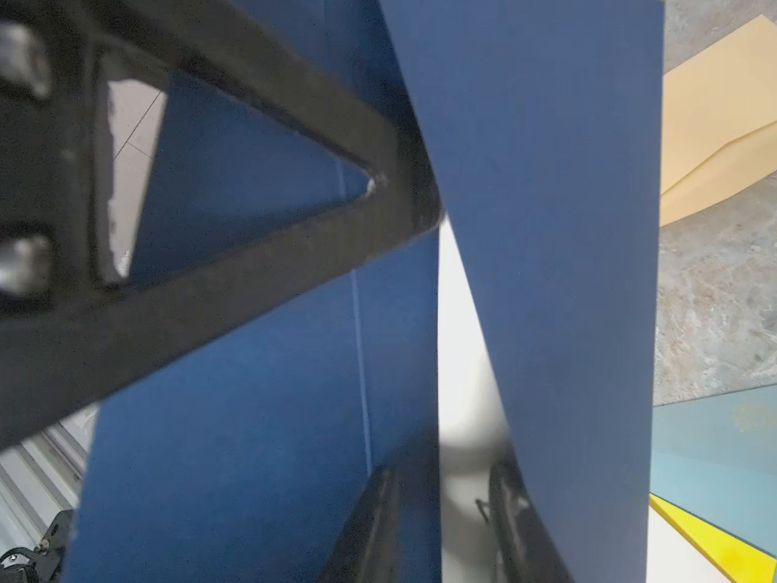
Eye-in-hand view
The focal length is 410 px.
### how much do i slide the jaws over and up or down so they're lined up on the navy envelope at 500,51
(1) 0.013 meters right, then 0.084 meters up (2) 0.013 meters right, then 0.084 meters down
1

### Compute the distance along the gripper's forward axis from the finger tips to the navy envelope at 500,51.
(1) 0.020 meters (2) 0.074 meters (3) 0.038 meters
3

